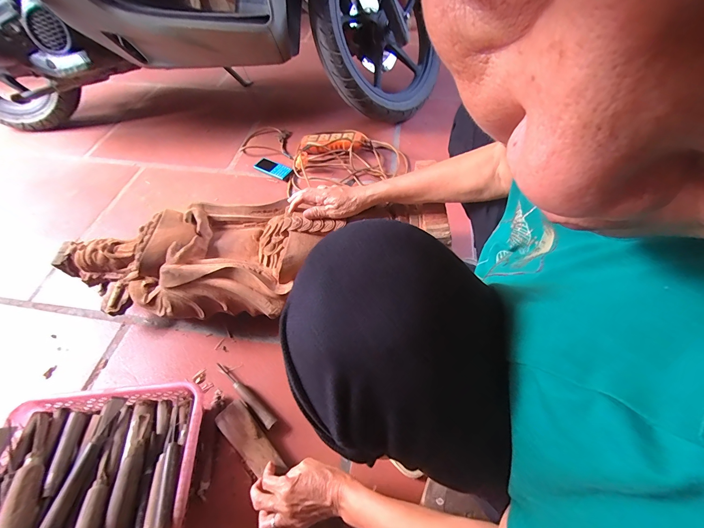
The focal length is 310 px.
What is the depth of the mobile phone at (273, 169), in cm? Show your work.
Edge pixels: (257, 162), (290, 175)
True size across the line of sight ≈ 11.3 cm
Apparent size = √((290 - 257)² + (175 - 162)²) = 35 px
Depth = focal length · true size / apparent size = 310 · 11.3 / 35 = 100.1 cm
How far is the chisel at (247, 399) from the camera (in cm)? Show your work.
Edge pixels: (218, 363), (272, 426)
True size across the line of sight ≈ 15.6 cm
Apparent size = √((272 - 218)² + (426 - 363)²) = 83 px
Depth = focal length · true size / apparent size = 310 · 15.6 / 83 = 58.3 cm
